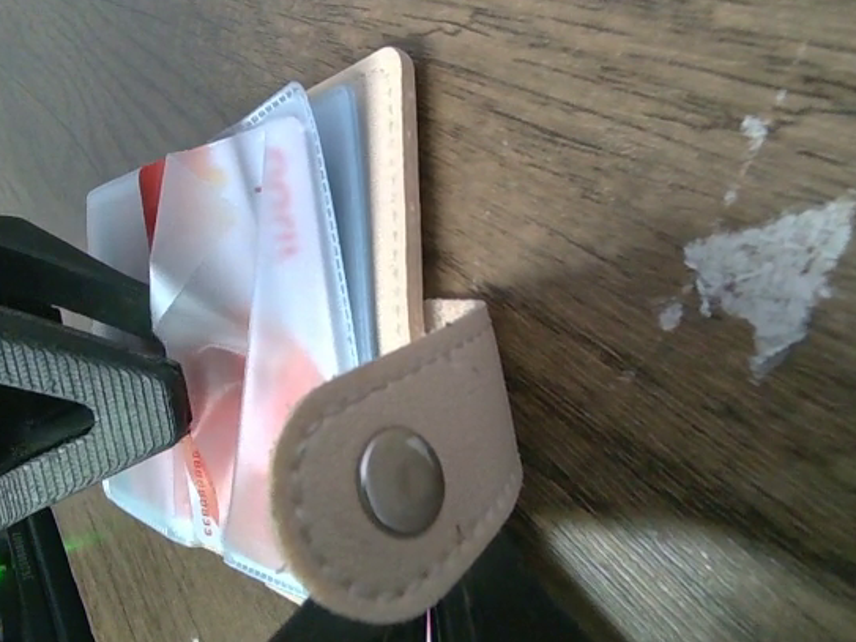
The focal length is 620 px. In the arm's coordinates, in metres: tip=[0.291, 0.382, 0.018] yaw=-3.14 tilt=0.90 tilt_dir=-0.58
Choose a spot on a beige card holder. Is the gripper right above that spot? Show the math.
Beige card holder: at (355, 472)
Spot straight below the gripper: (451, 493)
Offset right in the image ~ 0.024 m (measured in the arm's xy plane; from this camera angle, the point appears left of the landing spot)
Offset up in the image ~ 0.016 m
Image right, in the arm's axes = (cos(yaw), sin(yaw)) = (cos(-3.14), sin(-3.14)) = (-1.000, -0.002)
Image up, in the arm's axes = (-sin(yaw), cos(yaw)) = (0.002, -1.000)
Move = offset right * image right + offset up * image up = 0.024 * (-1.000, -0.002) + 0.016 * (0.002, -1.000) = (-0.024, -0.016) m
Goal = tip + move = (0.291, 0.382) + (-0.024, -0.016) = (0.267, 0.366) m
Length of the move = sqrt((-0.024)**2 + (-0.016)**2) = 0.029 m
Lined up (within 0.02 m)? 0.029 >= 0.02, so no
